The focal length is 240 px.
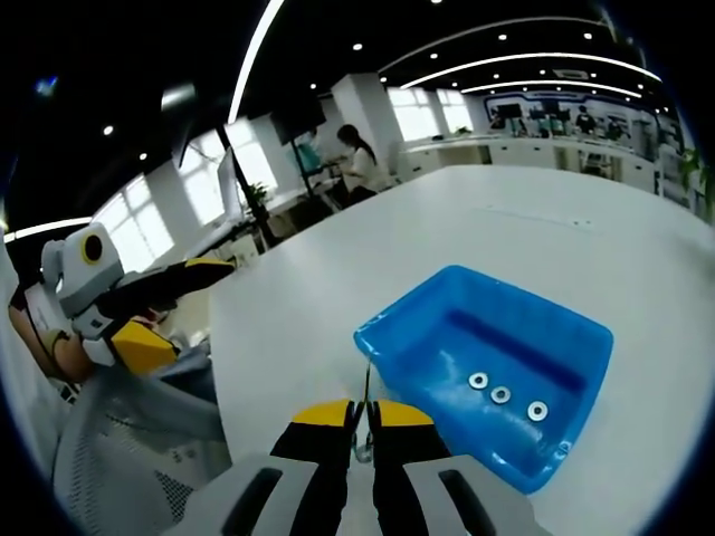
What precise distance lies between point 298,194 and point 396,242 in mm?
1879

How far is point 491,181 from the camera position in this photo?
0.611 metres

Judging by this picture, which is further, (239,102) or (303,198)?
(239,102)

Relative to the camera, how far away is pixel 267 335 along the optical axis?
12.16 inches

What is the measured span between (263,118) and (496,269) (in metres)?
4.759

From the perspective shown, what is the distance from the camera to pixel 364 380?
203mm

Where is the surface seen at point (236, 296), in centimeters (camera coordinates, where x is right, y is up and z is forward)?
(-27.3, -2.3, 46.5)

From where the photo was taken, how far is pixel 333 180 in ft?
6.858

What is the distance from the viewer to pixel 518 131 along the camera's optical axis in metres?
3.410

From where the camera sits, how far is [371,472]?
12.8cm

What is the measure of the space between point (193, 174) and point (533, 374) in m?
4.574

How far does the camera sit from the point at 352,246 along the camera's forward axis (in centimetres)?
47.8

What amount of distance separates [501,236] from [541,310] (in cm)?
23.8

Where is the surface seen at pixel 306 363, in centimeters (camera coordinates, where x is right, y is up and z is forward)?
(-5.9, -8.4, 24.3)

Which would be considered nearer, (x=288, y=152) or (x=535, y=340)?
(x=535, y=340)

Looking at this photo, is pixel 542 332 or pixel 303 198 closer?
pixel 542 332

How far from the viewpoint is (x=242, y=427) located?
18.6cm

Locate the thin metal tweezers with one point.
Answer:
(364, 385)
